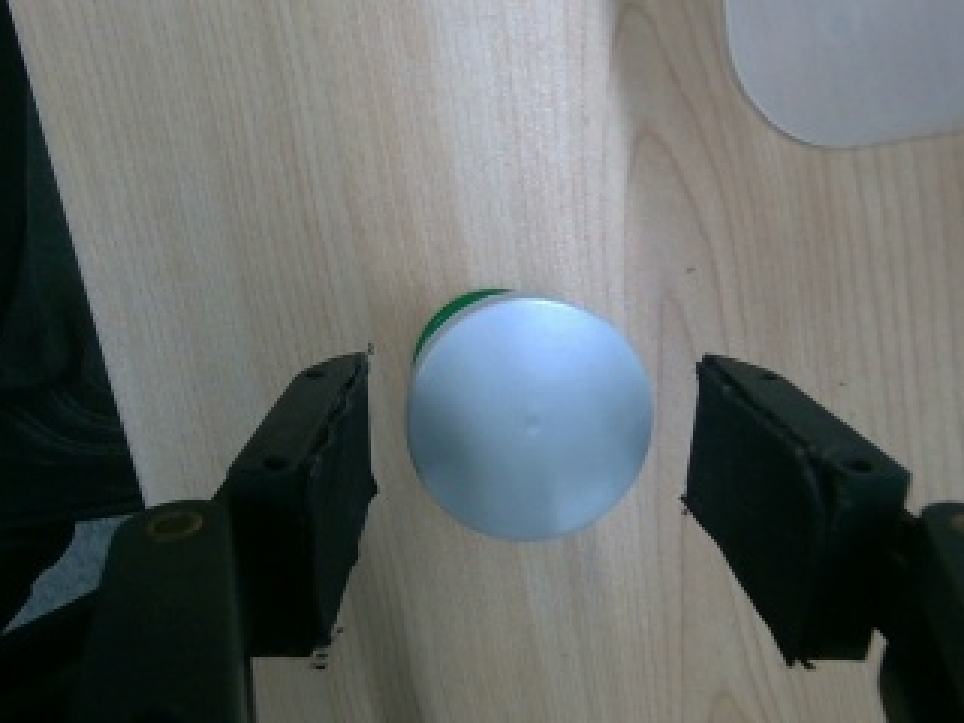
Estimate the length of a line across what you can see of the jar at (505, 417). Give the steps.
True size: about 3.3 cm
Opposite edges: (408, 417), (652, 417)
Size in pixels = 652 - 408 = 244 px
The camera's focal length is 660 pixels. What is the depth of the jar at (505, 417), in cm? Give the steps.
Depth = focal length * true size / size in pixels = 660 * 3.3 / 244 = 8.9 cm
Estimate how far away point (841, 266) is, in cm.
16.2
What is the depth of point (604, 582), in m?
0.170
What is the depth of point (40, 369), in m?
0.261
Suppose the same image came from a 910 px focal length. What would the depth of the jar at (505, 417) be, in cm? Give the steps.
Depth = focal length * true size / size in pixels = 910 * 3.3 / 244 = 12.3 cm
